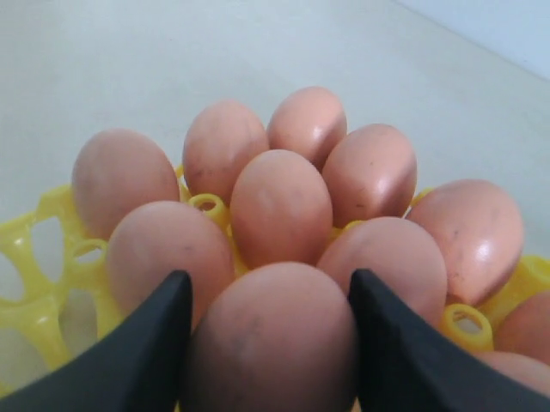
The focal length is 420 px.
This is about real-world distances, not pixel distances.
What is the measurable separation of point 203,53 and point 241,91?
0.087 m

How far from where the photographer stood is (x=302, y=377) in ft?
0.286

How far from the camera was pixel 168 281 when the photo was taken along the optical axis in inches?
4.26

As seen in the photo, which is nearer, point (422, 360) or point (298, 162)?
point (422, 360)

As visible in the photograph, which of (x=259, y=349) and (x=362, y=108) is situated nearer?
(x=259, y=349)

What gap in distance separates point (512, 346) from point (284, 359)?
0.091m

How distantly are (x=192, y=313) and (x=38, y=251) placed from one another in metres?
0.141

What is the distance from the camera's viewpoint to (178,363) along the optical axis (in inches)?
4.01

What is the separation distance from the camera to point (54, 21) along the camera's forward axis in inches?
18.79

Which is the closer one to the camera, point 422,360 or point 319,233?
point 422,360

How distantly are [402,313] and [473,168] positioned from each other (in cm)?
22.8

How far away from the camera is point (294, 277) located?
102 mm

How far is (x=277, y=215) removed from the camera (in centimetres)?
15.6

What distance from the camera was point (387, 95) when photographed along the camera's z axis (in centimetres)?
36.6

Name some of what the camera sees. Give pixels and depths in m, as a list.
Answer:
- brown egg [271, 343]: 0.089 m
- tray [51, 215]: 0.188 m

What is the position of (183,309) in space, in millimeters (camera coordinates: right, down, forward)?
(-22, 30, 106)

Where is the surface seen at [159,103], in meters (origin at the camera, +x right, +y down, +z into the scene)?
(-0.092, -0.069, 0.344)

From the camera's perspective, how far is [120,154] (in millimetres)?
168
